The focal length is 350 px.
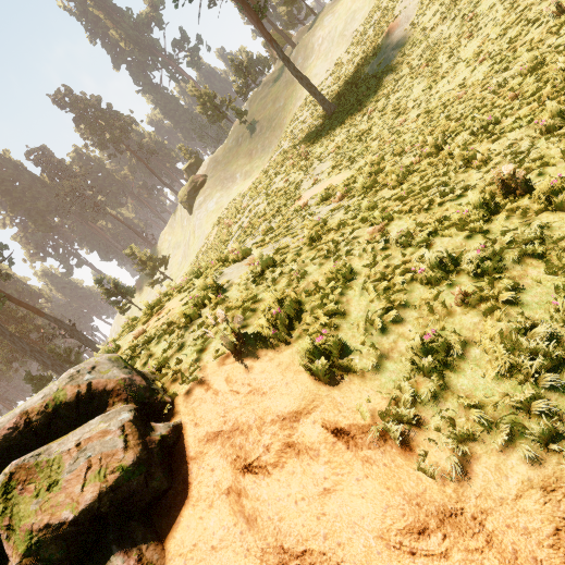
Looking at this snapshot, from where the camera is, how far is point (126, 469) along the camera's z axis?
4040mm

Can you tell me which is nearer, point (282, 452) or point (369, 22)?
point (282, 452)

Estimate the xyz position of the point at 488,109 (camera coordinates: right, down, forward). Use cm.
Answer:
(606, -509, 1012)

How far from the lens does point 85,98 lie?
228ft

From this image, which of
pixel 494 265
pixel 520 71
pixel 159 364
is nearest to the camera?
pixel 494 265

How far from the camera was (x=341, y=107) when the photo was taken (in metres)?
24.6

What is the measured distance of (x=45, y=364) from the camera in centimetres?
3622

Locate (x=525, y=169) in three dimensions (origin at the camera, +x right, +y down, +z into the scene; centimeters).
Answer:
(469, -218, 662)

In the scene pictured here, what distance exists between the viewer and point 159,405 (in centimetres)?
517

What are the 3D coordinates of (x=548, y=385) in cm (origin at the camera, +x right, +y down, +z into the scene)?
(283, 110, 365)

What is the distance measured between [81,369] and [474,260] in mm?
5851

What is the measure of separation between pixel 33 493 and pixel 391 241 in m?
6.37

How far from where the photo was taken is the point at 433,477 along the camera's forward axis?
3.59 metres

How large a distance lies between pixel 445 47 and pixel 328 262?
52.6ft

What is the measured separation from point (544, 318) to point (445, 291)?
124 cm

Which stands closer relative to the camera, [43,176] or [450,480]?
[450,480]

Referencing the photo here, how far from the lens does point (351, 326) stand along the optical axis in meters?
5.40

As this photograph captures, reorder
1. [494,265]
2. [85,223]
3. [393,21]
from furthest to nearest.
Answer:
[85,223] → [393,21] → [494,265]

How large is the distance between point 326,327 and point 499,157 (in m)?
5.63

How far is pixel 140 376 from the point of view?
5551 mm

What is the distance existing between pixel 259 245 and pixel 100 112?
74284 mm

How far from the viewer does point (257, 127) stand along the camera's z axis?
44.9 m

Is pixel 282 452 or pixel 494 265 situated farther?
pixel 494 265
